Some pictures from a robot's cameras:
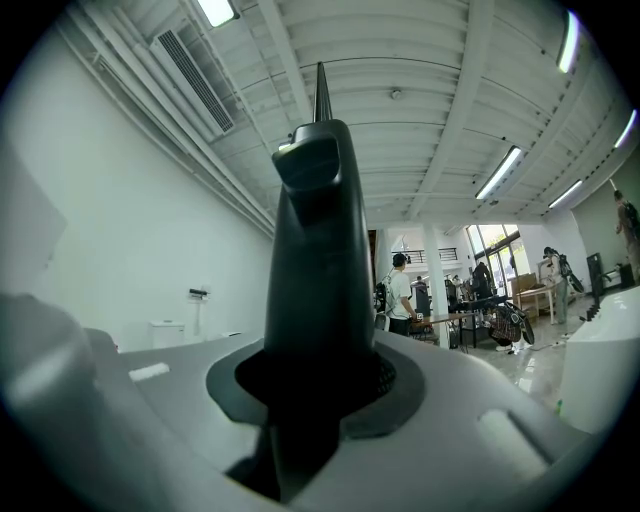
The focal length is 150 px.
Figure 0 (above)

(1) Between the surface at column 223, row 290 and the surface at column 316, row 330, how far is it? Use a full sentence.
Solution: Measured point to point, the surface at column 316, row 330 and the surface at column 223, row 290 are 2.46 metres apart.
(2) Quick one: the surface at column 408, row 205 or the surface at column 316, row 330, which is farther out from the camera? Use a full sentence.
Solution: Depth comparison of the surface at column 316, row 330 and the surface at column 408, row 205: the farther is the surface at column 408, row 205.
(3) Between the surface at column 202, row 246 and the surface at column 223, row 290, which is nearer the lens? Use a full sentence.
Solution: Looking at the surface at column 223, row 290 and the surface at column 202, row 246, the camera sits closer to the surface at column 202, row 246.
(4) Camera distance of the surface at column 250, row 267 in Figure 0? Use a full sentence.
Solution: The surface at column 250, row 267 in Figure 0 lies at roughly 2.71 metres from the camera.
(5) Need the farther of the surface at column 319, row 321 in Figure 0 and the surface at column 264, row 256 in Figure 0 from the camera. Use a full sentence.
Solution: Measured from the camera, the farther of the surface at column 319, row 321 in Figure 0 and the surface at column 264, row 256 in Figure 0 is the surface at column 264, row 256 in Figure 0.
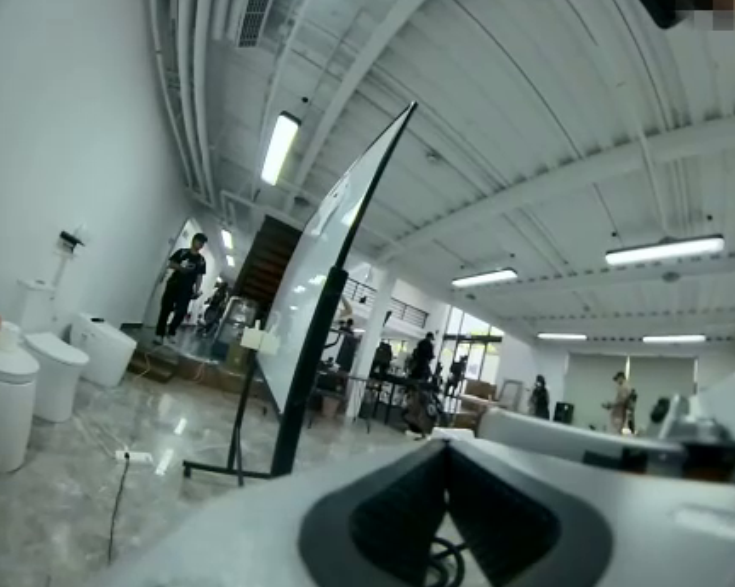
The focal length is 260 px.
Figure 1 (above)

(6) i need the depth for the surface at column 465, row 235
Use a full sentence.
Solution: The camera's distance to the surface at column 465, row 235 comes out to 3.12 metres.
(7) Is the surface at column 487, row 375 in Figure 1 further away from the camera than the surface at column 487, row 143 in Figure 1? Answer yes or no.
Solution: yes
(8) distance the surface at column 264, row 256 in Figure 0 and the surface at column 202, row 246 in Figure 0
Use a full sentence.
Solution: The direct distance between the surface at column 264, row 256 in Figure 0 and the surface at column 202, row 246 in Figure 0 works out to 1.56 metres.
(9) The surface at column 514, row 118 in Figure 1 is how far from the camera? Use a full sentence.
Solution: The surface at column 514, row 118 in Figure 1 is at a depth of 1.45 metres.
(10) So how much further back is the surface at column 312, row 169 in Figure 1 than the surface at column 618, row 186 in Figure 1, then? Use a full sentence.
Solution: Behind the surface at column 618, row 186 in Figure 1, at a greater camera distance, sits the surface at column 312, row 169 in Figure 1, by 1.56 metres.
